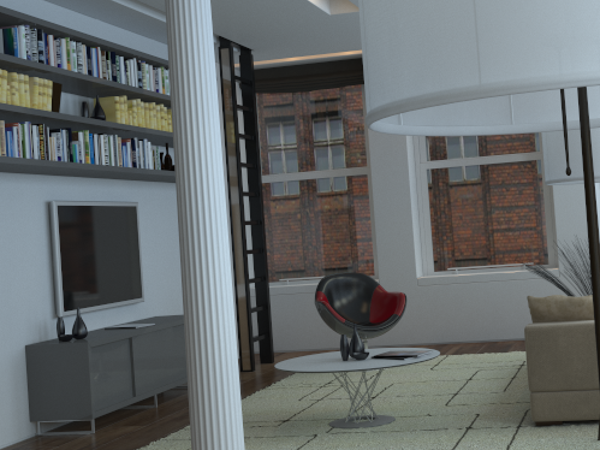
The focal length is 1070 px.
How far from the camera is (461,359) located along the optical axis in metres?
9.20

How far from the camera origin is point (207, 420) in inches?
147

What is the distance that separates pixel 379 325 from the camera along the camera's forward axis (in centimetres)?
903

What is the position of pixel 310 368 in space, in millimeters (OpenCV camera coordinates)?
(67, 842, 6307)

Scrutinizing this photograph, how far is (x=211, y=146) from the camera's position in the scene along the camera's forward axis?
3776 millimetres

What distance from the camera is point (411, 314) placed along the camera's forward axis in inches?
422

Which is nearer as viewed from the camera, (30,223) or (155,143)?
(30,223)

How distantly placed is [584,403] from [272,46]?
539cm

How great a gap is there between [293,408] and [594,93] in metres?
5.61

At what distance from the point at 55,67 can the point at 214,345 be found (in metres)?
3.84

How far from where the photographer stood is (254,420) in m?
7.01

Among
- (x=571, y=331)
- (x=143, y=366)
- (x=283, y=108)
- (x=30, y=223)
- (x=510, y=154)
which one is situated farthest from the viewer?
(x=283, y=108)

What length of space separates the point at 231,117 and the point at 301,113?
5.90 ft

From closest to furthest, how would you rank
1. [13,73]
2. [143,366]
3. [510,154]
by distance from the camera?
[13,73]
[143,366]
[510,154]

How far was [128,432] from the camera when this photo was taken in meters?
7.10

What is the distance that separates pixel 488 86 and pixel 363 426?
522 cm

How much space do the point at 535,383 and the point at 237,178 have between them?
4458 mm

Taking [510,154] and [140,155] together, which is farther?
[510,154]

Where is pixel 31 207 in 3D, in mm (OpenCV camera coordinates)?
(-1806, -121, 7443)

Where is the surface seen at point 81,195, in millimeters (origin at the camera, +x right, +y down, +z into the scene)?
(-1609, -221, 8089)

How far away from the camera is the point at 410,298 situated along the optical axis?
10736 mm

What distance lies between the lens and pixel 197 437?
3.77 metres
